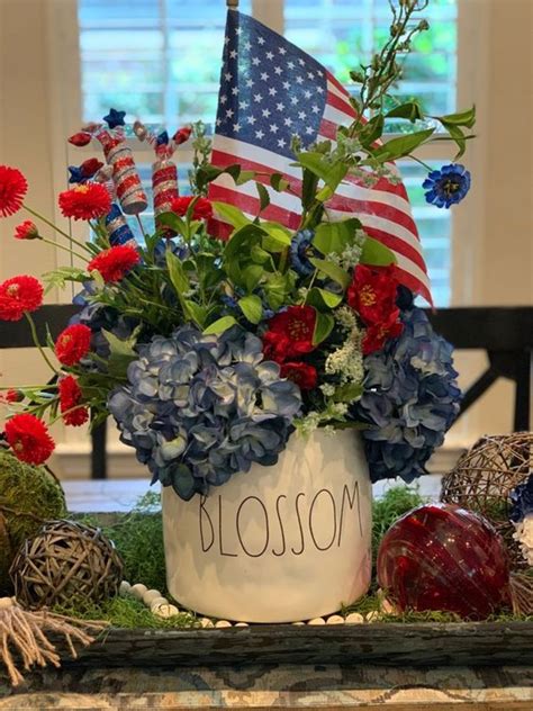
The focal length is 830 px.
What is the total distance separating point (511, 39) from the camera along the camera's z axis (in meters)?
2.56

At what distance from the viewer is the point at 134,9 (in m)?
2.59

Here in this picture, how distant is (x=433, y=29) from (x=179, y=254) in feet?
7.02

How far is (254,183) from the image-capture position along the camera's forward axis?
817 mm

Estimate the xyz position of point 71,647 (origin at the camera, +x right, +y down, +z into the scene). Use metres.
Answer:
(-0.17, 0.26, 0.73)

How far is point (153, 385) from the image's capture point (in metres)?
0.73

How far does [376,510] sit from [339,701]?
1.27ft

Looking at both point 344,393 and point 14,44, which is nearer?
point 344,393

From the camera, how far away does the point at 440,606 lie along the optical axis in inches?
30.5

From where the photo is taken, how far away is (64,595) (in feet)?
2.56

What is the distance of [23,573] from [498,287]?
2.17 meters

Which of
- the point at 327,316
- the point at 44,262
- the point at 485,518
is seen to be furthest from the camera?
the point at 44,262

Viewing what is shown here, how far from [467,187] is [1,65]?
2.11 meters

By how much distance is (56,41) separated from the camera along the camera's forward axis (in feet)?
8.38

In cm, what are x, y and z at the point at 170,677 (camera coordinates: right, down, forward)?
(-9, 29, 75)

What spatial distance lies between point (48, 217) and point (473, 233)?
1331mm

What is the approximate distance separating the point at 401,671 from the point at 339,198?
0.44m

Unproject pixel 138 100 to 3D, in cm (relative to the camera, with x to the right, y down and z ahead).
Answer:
(-41, -81, 265)

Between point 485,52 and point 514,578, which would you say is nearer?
point 514,578

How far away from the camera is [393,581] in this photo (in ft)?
2.63

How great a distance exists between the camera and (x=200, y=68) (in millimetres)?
2621

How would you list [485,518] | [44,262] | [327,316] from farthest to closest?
[44,262] → [485,518] → [327,316]

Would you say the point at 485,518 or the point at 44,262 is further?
the point at 44,262
